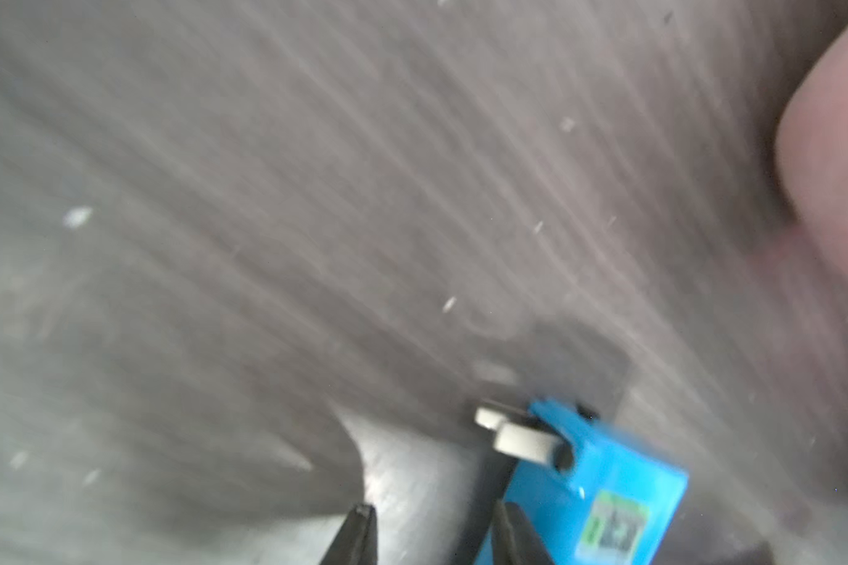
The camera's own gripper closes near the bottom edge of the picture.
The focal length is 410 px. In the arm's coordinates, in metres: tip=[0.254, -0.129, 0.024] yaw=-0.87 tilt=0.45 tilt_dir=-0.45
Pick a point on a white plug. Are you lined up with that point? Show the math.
White plug: at (517, 441)
Where the gripper would land: (413, 497)
Gap right in the image ≈ 0.020 m
Gap up in the image ≈ 0.019 m
Image right, in the arm's axes = (cos(yaw), sin(yaw)) = (cos(-0.87), sin(-0.87)) = (0.645, -0.764)
Image up, in the arm's axes = (-sin(yaw), cos(yaw)) = (0.764, 0.645)
Move = gap right · image right + gap up · image up = 0.020 · (0.645, -0.764) + 0.019 · (0.764, 0.645) = (0.027, -0.003) m
New position = tip + move = (0.254, -0.129) + (0.027, -0.003) = (0.281, -0.132) m
Distance to move = √(0.027² + (-0.003)²) = 0.027 m
Lined up (within 0.02 m)? 0.027 ≥ 0.02, so no
